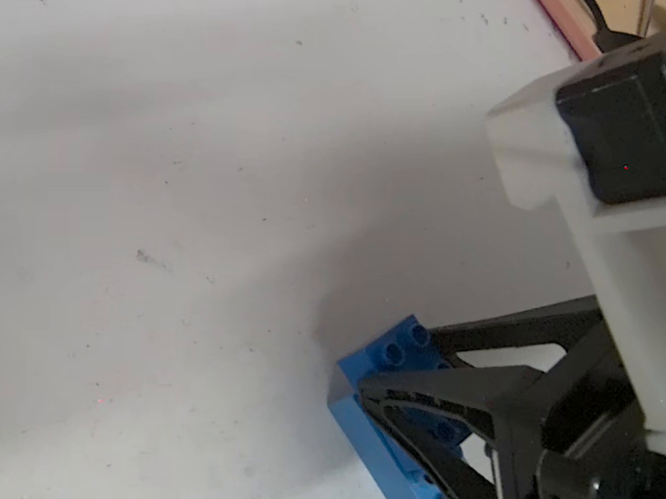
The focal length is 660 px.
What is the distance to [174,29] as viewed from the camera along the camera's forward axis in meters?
0.344

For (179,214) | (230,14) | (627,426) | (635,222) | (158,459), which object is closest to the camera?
(635,222)

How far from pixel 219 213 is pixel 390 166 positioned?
10.9cm

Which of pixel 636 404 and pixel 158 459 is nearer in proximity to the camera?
pixel 636 404

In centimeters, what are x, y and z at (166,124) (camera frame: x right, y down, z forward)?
(-8.1, -5.8, 31.7)

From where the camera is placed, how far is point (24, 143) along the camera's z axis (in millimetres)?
271

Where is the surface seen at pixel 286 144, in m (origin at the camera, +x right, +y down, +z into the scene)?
(-0.026, -0.051, 0.353)

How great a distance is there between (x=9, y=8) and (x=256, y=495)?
0.790ft

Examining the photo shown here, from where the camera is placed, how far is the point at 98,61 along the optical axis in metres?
0.310

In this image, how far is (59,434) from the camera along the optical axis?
0.234 meters

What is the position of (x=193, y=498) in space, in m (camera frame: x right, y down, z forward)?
(-0.054, 0.091, 0.255)

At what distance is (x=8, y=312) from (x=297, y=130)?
0.591 feet

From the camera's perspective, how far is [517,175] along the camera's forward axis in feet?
0.629

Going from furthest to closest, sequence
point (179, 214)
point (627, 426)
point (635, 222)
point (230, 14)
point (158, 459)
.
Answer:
point (230, 14) > point (179, 214) > point (158, 459) > point (627, 426) > point (635, 222)

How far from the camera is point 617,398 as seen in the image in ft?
0.716

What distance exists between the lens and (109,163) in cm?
29.1

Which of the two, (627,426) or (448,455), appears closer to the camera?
(627,426)

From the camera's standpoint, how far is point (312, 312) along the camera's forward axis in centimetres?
32.0

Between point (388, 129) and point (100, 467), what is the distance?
0.239m

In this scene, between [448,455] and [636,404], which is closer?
[636,404]

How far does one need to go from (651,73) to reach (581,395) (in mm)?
86

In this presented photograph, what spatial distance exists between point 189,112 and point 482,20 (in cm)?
23.3

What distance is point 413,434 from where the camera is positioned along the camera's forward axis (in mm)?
256
